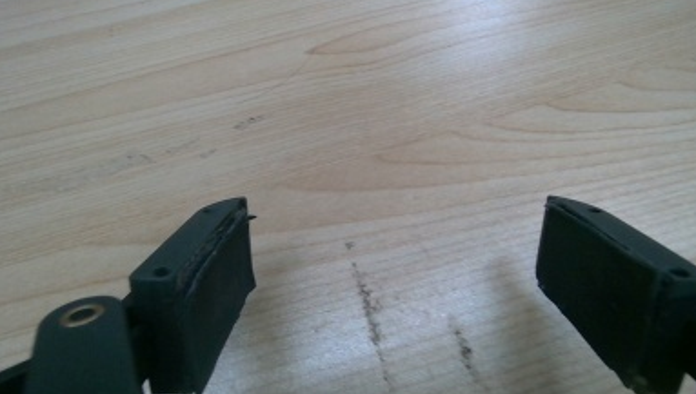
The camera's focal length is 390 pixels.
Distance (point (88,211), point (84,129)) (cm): 3.5
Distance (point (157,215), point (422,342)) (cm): 8.7
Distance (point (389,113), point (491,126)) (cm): 3.5
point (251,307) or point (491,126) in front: point (251,307)
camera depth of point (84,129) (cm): 13.9
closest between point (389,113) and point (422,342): point (422,342)
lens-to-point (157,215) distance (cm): 12.2
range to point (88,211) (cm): 12.3
